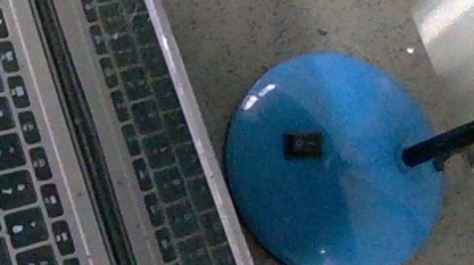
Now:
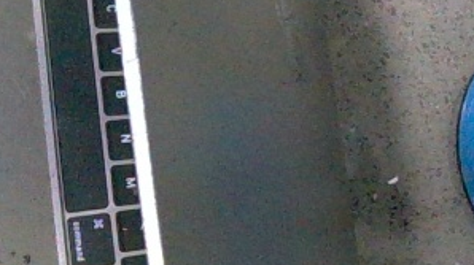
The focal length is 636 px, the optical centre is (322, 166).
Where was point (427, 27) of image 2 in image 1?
hidden
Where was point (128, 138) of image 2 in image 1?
out of view
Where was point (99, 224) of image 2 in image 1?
out of view
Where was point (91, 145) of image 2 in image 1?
out of view
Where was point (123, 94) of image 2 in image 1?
out of view
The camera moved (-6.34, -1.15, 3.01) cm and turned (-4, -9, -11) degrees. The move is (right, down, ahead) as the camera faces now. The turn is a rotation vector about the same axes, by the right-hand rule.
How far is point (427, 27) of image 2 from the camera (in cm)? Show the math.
Match in image 1: hidden, so can't triangulate
Depth ~ 32.5 cm
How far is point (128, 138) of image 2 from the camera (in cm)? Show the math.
Match in image 1: out of view, so can't triangulate
Depth ~ 26.1 cm
